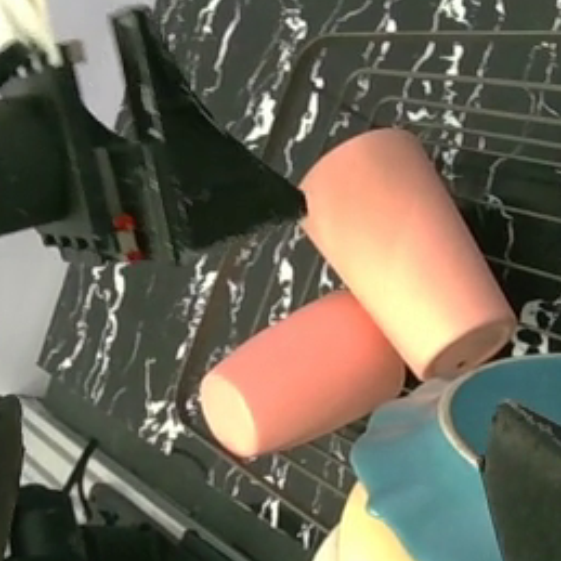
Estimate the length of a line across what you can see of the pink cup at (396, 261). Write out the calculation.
Actual size ~ 7.0 cm
Edges: (350, 287), (464, 225)
Size in the image = sqrt((464 - 350)**2 + (287 - 225)**2) = 130 px
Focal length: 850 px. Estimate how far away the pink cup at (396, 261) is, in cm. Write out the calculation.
Distance = focal length * actual size / size in the image = 850 * 7.0 / 130 = 45.8 cm
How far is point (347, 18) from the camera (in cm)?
65.9
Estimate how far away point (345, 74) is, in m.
0.65
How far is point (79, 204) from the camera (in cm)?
35.1
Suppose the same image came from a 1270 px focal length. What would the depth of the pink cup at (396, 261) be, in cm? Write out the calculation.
Distance = focal length * actual size / size in the image = 1270 * 7.0 / 130 = 68.4 cm
